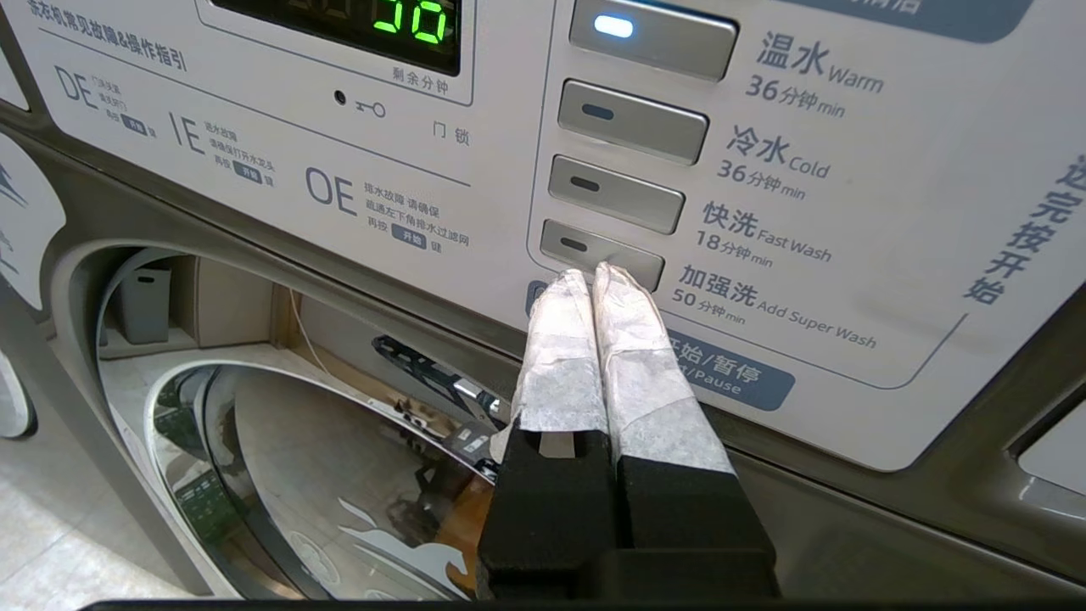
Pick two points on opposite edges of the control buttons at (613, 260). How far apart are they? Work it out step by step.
True size ≈ 2.9 cm
Edge pixels: (541, 236), (660, 276)
Size in pixels = sqrt((660 - 541)^2 + (276 - 236)^2) = 126 px
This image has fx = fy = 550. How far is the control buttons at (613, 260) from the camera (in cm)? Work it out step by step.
Depth = focal length * true size / size in pixels = 550 * 2.9 / 126 = 12.7 cm
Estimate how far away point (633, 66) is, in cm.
9.9
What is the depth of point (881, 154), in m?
0.092
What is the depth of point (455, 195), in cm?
13.4
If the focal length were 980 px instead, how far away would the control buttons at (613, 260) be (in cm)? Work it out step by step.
Depth = focal length * true size / size in pixels = 980 * 2.9 / 126 = 22.6 cm
